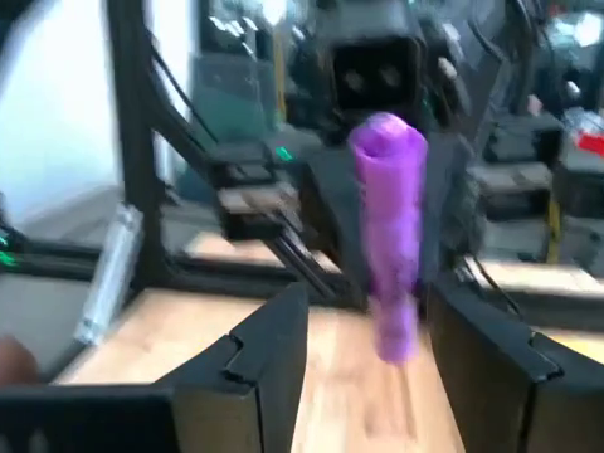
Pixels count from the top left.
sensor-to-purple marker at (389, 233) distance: 12.7 centimetres
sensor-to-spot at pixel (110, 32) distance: 42.4 centimetres
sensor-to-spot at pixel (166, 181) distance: 49.9 centimetres
